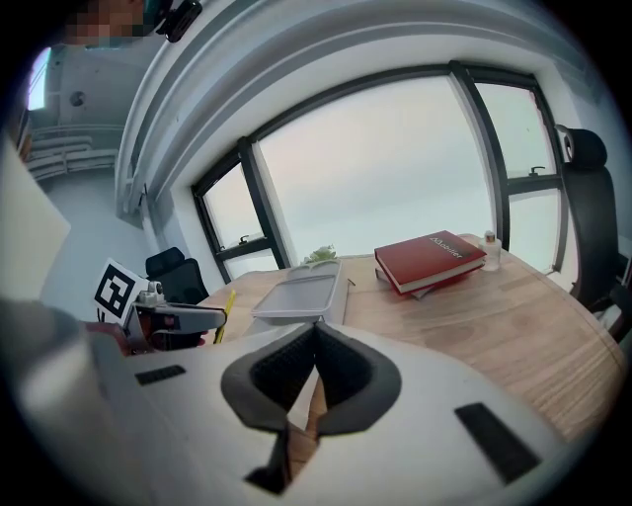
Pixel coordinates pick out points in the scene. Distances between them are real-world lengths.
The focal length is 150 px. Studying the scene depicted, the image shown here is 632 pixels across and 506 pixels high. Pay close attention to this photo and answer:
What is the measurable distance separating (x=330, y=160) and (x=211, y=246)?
58.77 inches

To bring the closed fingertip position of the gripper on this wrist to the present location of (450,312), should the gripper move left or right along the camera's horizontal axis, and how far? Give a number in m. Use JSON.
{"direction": "right", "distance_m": 0.270}

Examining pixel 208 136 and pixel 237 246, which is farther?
pixel 237 246

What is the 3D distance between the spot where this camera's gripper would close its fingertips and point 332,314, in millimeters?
176

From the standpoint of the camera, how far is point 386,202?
86.1cm

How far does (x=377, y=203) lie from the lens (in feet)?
2.896

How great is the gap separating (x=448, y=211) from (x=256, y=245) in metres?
1.466

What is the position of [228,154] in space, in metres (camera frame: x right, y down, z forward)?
(-0.762, -0.831, 1.045)

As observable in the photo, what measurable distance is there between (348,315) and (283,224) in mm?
966

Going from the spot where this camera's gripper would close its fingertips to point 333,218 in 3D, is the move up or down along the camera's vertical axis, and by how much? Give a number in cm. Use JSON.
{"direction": "up", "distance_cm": 27.5}

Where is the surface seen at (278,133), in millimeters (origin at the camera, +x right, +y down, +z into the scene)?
(-283, -873, 928)

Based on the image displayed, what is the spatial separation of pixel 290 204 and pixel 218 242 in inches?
40.68

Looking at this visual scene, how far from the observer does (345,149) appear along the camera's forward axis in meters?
0.835

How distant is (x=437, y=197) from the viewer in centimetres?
73.5

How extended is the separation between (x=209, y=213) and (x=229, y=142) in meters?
0.816

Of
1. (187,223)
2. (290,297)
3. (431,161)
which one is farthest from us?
(187,223)

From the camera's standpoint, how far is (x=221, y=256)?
1492mm

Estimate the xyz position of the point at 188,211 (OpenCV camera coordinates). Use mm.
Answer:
(-1362, -411, 1262)

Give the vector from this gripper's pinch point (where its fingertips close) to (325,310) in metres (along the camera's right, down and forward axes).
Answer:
(0.022, 0.055, 0.151)

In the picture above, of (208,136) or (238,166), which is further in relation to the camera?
(238,166)

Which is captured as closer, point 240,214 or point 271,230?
point 271,230

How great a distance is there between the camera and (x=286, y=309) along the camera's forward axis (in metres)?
0.295

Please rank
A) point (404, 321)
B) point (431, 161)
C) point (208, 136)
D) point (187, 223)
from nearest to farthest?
point (404, 321) < point (431, 161) < point (208, 136) < point (187, 223)

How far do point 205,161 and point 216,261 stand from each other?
104.2 centimetres

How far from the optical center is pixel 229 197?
124.3 cm

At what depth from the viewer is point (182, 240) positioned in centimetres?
125.0

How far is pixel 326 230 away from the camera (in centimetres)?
106.4
